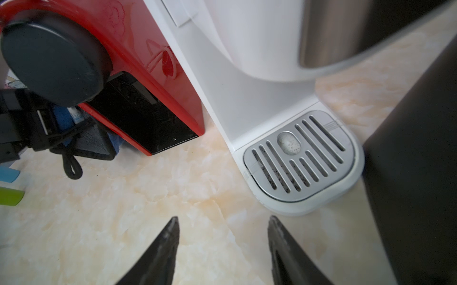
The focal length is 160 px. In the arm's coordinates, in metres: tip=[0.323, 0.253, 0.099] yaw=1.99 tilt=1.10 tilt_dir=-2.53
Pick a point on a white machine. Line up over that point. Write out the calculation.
White machine: at (276, 119)
Spot straight below the gripper: (252, 238)
Gap right in the picture ≈ 0.045 m
Gap up in the picture ≈ 0.111 m
Picture right, in the arm's axes = (cos(yaw), sin(yaw)) = (cos(1.99), sin(1.99)) = (-0.407, 0.913)
Picture up, in the arm's axes = (-sin(yaw), cos(yaw)) = (-0.913, -0.407)
Move = gap right * picture right + gap up * picture up = 0.045 * (-0.407, 0.913) + 0.111 * (-0.913, -0.407) = (-0.120, -0.004) m
Goal = tip + move = (0.323, 0.253) + (-0.120, -0.004) = (0.203, 0.249) m
Length of the move = sqrt((-0.120)^2 + (-0.004)^2) = 0.120 m
Already lined up (within 0.02 m)? 0.120 >= 0.02, so no
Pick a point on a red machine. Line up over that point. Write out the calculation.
Red machine: at (119, 22)
Spot straight below the gripper: (252, 238)
Gap right in the picture ≈ -0.090 m
Gap up in the picture ≈ 0.167 m
Picture right, in the arm's axes = (cos(yaw), sin(yaw)) = (cos(1.99), sin(1.99)) = (-0.407, 0.913)
Picture up, in the arm's axes = (-sin(yaw), cos(yaw)) = (-0.913, -0.407)
Move = gap right * picture right + gap up * picture up = -0.090 * (-0.407, 0.913) + 0.167 * (-0.913, -0.407) = (-0.116, -0.150) m
Goal = tip + move = (0.323, 0.253) + (-0.116, -0.150) = (0.207, 0.103) m
Length of the move = sqrt((-0.116)^2 + (-0.150)^2) = 0.190 m
Already lined up (within 0.02 m)? 0.190 >= 0.02, so no
